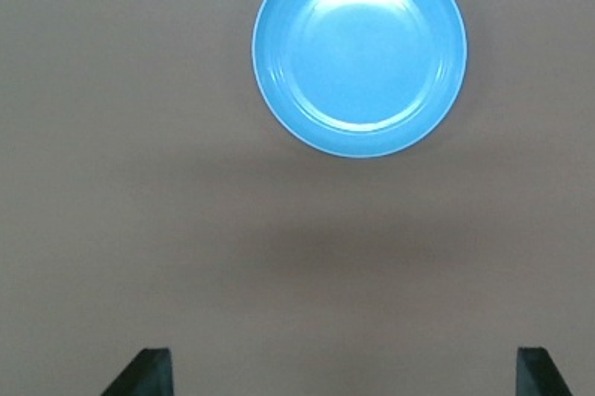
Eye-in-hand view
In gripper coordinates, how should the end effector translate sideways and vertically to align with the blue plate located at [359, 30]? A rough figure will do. 1 cm to the left / 13 cm up
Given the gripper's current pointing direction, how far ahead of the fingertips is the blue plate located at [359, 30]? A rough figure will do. 40 cm
